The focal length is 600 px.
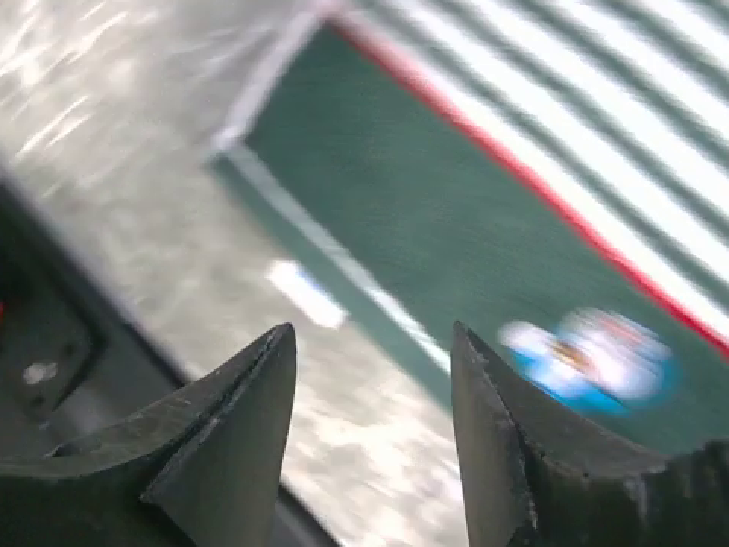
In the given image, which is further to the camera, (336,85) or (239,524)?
(336,85)

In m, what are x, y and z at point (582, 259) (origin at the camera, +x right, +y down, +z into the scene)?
(0.077, -0.005, 0.207)

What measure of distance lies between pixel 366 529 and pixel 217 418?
0.642 ft

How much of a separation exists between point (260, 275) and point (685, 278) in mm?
174

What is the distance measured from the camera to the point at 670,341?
7.80 inches

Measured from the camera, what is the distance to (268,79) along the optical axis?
0.264 metres

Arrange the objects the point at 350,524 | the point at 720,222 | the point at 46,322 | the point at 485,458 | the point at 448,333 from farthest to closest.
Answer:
the point at 46,322 → the point at 350,524 → the point at 448,333 → the point at 720,222 → the point at 485,458

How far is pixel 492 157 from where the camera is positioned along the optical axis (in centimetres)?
22.1

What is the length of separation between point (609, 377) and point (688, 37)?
0.386ft

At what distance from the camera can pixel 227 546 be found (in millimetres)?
92

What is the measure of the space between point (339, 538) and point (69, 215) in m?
0.217

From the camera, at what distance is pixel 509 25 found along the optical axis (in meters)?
0.214

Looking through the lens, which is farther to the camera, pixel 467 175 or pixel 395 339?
pixel 395 339

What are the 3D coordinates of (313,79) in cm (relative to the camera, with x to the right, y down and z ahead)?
(-2.1, -8.2, 25.3)

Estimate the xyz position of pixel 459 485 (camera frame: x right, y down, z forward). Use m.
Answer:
(0.039, 0.086, 0.241)

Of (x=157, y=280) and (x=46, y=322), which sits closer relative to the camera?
(x=157, y=280)

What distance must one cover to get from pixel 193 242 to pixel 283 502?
12.9cm

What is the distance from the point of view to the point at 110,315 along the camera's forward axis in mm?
312

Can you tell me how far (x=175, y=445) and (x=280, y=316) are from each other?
19.4 centimetres

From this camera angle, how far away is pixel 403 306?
0.244 metres

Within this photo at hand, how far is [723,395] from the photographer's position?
19.2cm

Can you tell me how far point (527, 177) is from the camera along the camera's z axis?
0.217 metres

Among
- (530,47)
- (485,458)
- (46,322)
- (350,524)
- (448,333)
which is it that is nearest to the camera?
(485,458)
